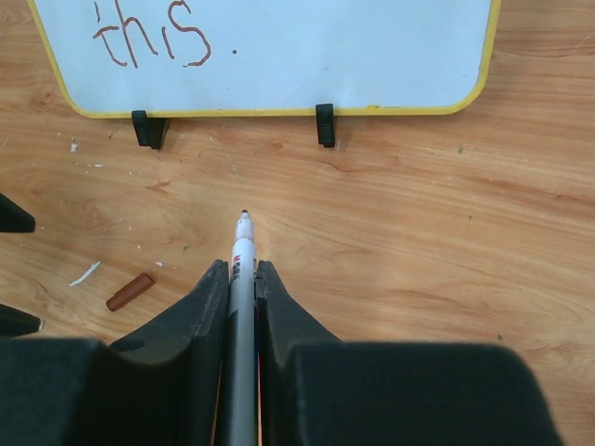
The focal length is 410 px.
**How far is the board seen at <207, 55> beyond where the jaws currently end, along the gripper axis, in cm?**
21.5 centimetres

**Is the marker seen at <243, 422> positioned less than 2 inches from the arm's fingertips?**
no

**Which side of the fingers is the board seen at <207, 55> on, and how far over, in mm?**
left by 36 millimetres

